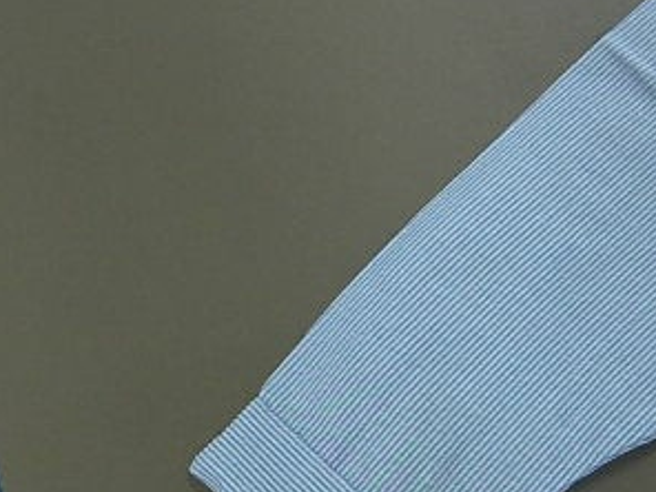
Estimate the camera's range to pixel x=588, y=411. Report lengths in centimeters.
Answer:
Pixel x=588, y=411 sits about 45.1 cm away.
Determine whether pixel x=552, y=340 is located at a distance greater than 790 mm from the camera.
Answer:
no
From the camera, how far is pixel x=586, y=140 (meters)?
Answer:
It's about 0.491 m away.
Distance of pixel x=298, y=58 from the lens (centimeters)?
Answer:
Roughly 50.1 cm from the viewpoint.
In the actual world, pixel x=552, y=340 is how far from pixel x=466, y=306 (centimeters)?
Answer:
4.1 cm
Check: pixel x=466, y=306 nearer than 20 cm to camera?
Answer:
no
